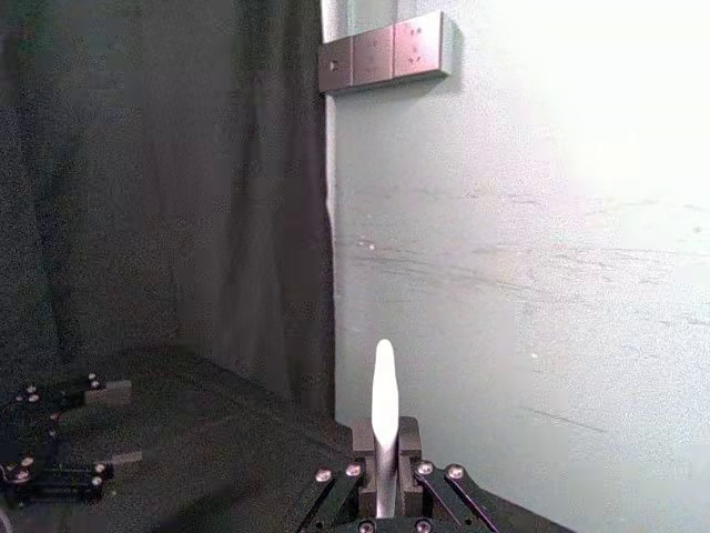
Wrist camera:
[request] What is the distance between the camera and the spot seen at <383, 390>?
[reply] 6.0 inches
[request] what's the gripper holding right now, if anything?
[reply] it's holding a slim, pale, shiny object upright between its jaws.
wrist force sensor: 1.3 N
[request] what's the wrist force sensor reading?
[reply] 1.3 N
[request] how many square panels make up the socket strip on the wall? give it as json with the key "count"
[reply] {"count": 3}
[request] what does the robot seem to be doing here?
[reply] holding up a slim utensil-like object
